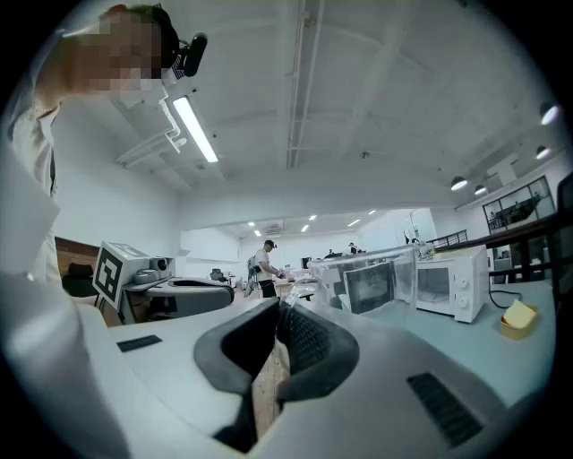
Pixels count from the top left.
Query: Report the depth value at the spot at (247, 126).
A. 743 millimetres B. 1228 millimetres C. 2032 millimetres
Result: C
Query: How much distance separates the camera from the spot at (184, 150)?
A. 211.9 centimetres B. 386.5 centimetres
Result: A
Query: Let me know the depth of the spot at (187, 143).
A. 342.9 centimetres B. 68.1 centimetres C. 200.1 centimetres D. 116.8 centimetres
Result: C
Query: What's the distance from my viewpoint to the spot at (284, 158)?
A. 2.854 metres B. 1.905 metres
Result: A
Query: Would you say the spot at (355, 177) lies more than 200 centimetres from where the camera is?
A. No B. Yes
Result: B
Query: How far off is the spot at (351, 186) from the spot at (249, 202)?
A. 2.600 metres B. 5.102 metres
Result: A
